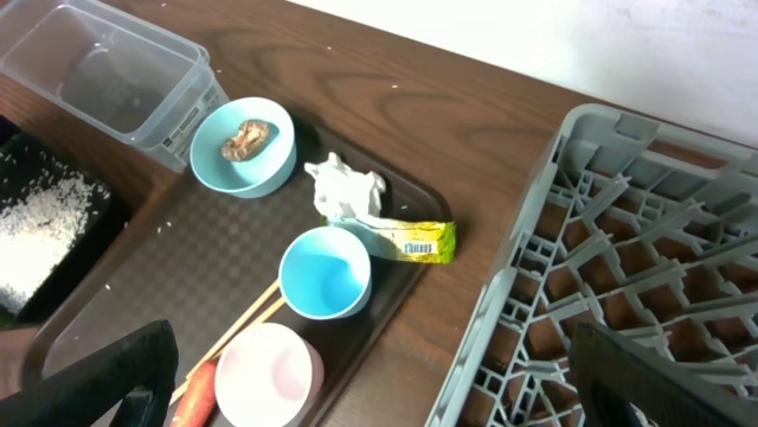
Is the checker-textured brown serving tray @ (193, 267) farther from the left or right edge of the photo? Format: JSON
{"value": "right"}
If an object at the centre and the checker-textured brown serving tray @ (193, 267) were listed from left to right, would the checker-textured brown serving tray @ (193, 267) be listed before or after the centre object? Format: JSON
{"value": "before"}
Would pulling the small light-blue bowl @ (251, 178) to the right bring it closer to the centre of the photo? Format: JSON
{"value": "yes"}
